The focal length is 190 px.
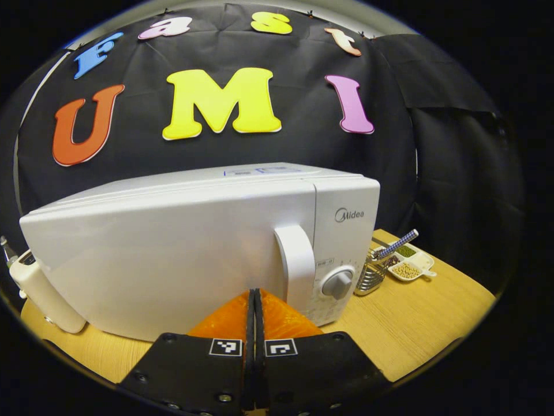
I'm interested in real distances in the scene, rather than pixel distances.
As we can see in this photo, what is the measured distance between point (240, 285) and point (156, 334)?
0.142 meters

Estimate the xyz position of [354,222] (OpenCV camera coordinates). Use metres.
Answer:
(0.065, 0.014, 0.144)

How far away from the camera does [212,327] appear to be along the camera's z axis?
7.9cm

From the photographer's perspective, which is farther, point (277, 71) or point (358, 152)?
point (358, 152)

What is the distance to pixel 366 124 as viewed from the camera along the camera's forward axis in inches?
23.00

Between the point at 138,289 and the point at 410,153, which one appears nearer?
the point at 138,289

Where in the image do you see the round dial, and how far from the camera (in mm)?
(337, 283), 155 mm

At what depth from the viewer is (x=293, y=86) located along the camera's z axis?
48.6 cm

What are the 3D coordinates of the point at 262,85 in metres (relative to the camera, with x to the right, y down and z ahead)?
(-0.032, -0.429, 0.453)

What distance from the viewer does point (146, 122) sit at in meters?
0.357

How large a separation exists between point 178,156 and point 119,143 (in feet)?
0.632

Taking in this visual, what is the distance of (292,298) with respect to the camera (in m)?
0.121

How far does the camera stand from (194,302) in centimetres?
12.5

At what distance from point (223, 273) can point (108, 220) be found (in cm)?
9.5

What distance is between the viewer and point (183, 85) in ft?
1.206

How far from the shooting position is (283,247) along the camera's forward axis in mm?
114

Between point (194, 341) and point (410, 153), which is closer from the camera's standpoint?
point (194, 341)

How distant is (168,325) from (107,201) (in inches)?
5.77

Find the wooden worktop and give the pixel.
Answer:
(409,323)
